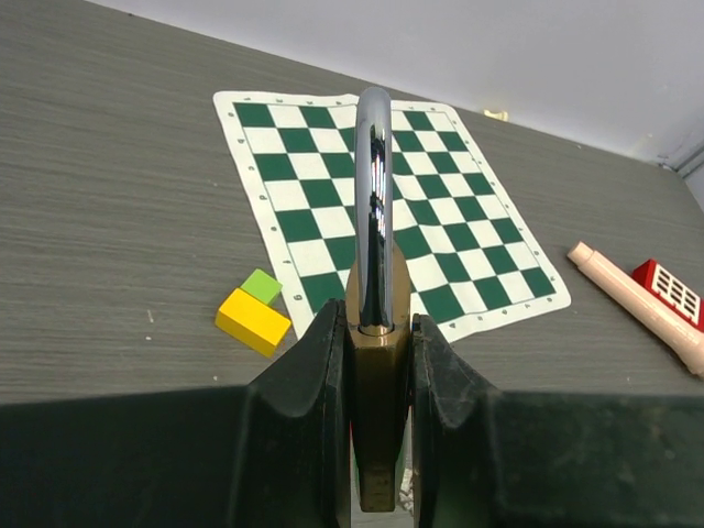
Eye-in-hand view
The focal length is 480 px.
the spot at (336, 106) observed depth ... 0.580 metres.
the spot at (385, 334) to the spot at (330, 317) straight line ... 0.019 metres.
the spot at (645, 232) depth estimate ... 0.682 metres.
real distance the spot at (336, 106) to the spot at (322, 190) ... 0.144 metres.
